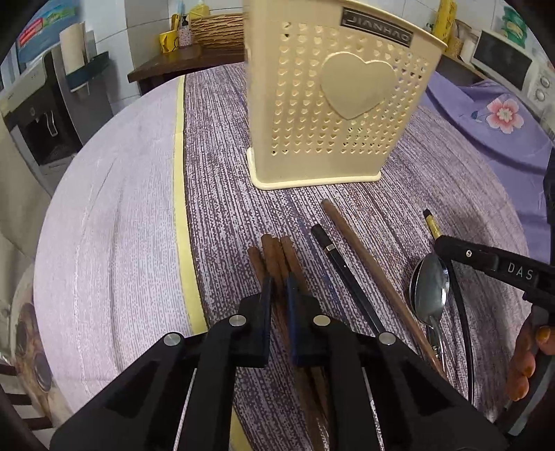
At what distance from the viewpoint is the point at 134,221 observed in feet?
0.511

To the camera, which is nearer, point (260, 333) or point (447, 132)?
point (260, 333)

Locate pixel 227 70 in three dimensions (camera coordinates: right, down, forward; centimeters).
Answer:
(-10.4, -31.5, 34.9)

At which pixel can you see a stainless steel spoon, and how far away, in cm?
[430, 288], 12.0 cm

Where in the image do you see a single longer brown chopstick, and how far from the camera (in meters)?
[364, 257], 0.151 meters

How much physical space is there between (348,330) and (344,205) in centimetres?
12.7

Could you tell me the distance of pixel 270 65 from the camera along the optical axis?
96mm

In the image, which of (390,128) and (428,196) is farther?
(428,196)

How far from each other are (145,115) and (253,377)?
1.169 ft

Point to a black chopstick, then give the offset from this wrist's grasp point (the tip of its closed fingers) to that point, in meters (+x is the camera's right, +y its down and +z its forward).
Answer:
[342,267], offset (0.045, -0.004, 0.011)

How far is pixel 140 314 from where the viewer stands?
11.6 cm

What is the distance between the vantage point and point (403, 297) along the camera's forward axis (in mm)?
135

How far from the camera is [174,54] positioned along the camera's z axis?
22.00 inches

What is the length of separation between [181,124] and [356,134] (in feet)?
0.706

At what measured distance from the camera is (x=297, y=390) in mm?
100

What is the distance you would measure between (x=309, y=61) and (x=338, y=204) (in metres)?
0.118

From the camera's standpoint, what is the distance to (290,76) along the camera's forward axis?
104 millimetres

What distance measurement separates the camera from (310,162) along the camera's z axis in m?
0.170

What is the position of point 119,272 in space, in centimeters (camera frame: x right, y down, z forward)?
(-12.3, 3.8, 13.0)

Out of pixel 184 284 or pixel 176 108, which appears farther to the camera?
pixel 176 108

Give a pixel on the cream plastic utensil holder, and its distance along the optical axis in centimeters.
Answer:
(342, 104), 12.4 centimeters
